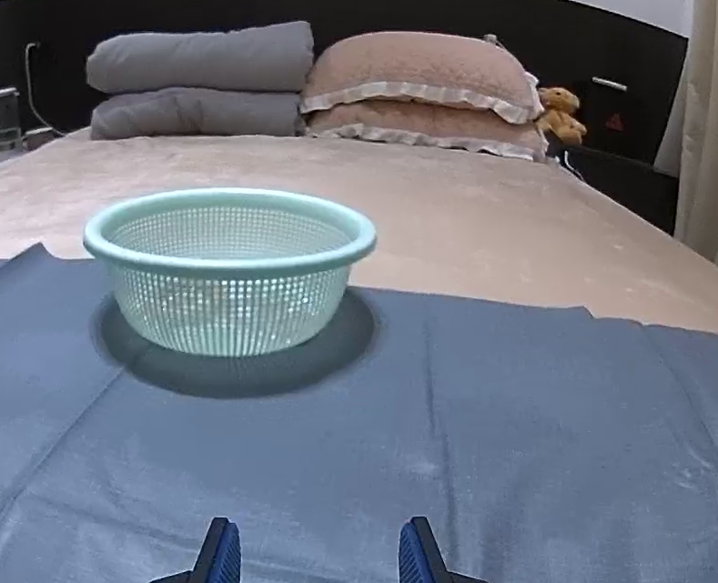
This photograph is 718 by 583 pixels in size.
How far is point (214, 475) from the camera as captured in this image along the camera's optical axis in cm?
25.7

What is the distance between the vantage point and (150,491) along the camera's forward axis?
240 millimetres

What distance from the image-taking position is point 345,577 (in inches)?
8.17

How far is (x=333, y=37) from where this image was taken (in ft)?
5.792

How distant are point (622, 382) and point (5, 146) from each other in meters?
1.965

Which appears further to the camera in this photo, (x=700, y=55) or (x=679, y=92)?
(x=679, y=92)

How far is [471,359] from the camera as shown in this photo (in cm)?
38.7

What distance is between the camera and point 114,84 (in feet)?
4.655

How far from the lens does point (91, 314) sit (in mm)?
399

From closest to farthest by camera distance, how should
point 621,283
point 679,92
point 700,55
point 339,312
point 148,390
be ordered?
point 148,390, point 339,312, point 621,283, point 700,55, point 679,92

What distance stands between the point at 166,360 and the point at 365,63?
135.5 centimetres

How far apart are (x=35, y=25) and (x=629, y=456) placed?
2258 mm

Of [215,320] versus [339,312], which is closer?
[215,320]

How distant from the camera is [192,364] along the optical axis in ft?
1.151

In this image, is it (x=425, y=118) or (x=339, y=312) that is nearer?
(x=339, y=312)

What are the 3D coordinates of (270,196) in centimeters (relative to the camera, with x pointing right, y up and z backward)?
(-7.5, 8.5, -48.3)

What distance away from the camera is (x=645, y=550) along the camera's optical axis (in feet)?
0.745

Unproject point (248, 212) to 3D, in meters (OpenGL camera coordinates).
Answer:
(-0.095, 0.071, -0.486)

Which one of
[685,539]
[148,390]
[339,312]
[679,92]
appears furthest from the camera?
[679,92]

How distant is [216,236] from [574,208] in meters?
0.707

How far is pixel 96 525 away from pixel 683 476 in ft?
1.047

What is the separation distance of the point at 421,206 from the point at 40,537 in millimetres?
681

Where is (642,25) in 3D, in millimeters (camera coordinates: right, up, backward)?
(1046, 1032, -1727)
